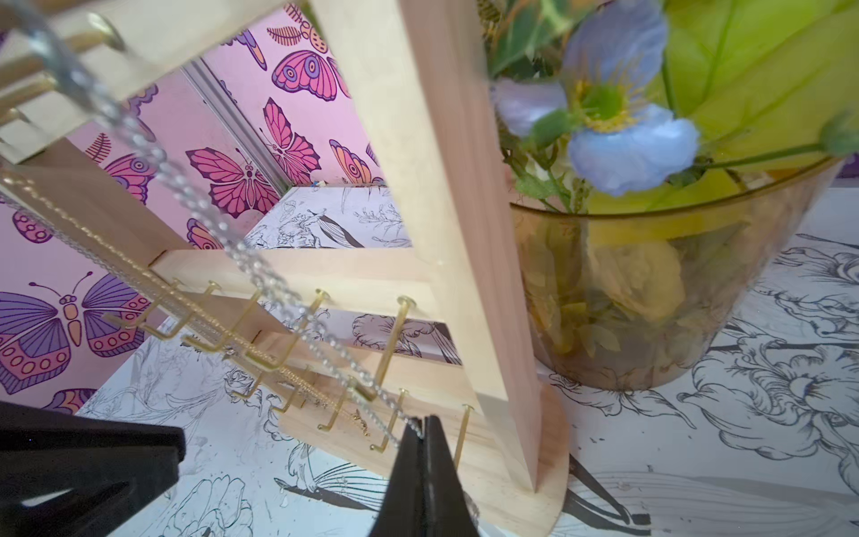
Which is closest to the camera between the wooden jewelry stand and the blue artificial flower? wooden jewelry stand
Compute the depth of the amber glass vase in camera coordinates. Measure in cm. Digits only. 15.0
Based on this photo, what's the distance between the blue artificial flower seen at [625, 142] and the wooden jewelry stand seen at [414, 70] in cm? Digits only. 7.3
